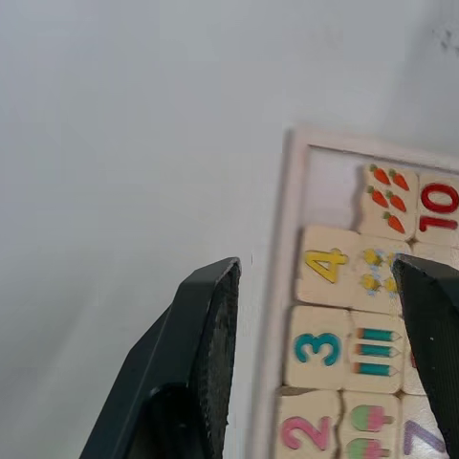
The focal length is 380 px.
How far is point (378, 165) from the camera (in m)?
0.186
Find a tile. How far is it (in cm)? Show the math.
Pixel: (445, 195)
Edge pixels: (440, 243), (445, 177)
Size in pixels = √((445 − 440)² + (243 − 177)²) = 66 px
Actual size ≈ 3.4 cm
Distance = focal length × actual size / size in pixels = 380 × 3.4 / 66 = 19.6 cm
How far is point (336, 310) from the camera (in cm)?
17.1
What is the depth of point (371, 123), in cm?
19.2
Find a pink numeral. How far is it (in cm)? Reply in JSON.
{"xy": [295, 423], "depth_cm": 16.2}
